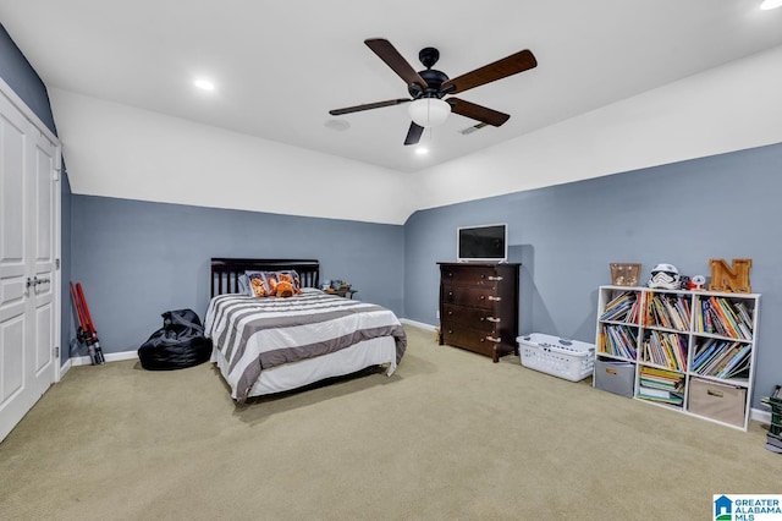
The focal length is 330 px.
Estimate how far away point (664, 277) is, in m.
2.939
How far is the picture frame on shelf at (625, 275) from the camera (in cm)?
331.6
